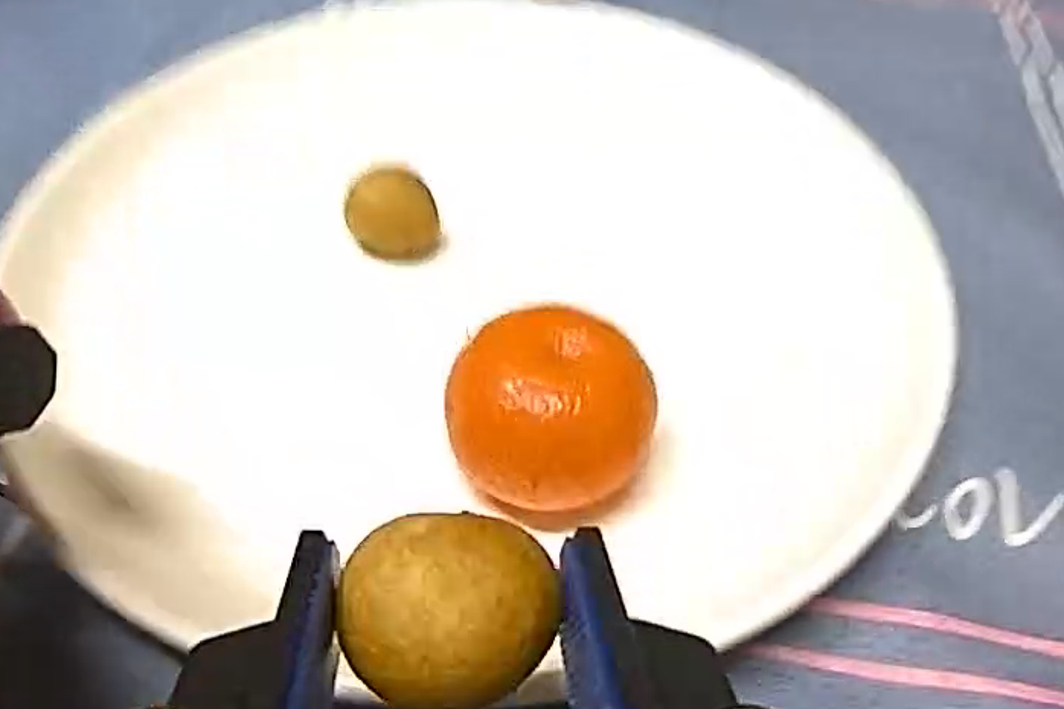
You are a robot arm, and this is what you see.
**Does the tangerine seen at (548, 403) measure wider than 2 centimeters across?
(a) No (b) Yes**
b

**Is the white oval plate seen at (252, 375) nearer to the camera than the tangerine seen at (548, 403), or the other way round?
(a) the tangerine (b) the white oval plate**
a

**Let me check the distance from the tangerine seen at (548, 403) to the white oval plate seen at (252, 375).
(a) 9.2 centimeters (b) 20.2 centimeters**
a

